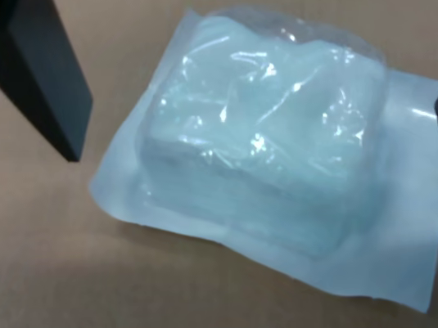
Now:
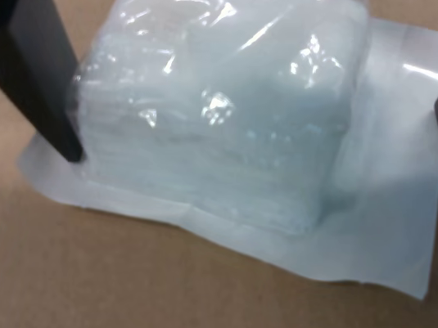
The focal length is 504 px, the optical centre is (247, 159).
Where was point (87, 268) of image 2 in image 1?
[139, 274]
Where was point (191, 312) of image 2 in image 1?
[228, 314]
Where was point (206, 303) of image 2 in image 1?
[241, 306]
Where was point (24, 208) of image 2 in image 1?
[84, 222]
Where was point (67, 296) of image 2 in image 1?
[123, 298]
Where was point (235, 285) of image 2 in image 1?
[265, 291]
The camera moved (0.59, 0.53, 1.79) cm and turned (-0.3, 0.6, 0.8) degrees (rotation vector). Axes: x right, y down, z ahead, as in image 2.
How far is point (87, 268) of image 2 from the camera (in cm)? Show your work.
Same point in image 1: (139, 274)
Lens distortion: small
With the camera's turn undone = (139, 274) rotated by (0.3, -0.6, -0.8) degrees = (135, 273)
Parallax in x = 135 - 87 = 48 px
Pixels from centre = 135 - 247 = -112 px
Depth = (focal length * move right - pixels from centre * move ahead) / parallax = (504 * 0.59 - (-112) * 1.79) / 48 = (297.36 - (-200.48)) / 48 = 497.84 / 48 = 10.4 cm
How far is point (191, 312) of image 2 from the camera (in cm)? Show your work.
Same point in image 1: (228, 314)
Lens distortion: small
With the camera's turn undone = (228, 314) rotated by (0.3, -0.6, -0.8) degrees = (225, 311)
Parallax in x = 225 - 191 = 34 px
Pixels from centre = 225 - 247 = -22 px
Depth = (focal length * move right - pixels from centre * move ahead) / parallax = (504 * 0.59 - (-22) * 1.79) / 34 = (297.36 - (-39.38)) / 34 = 336.74 / 34 = 9.9 cm
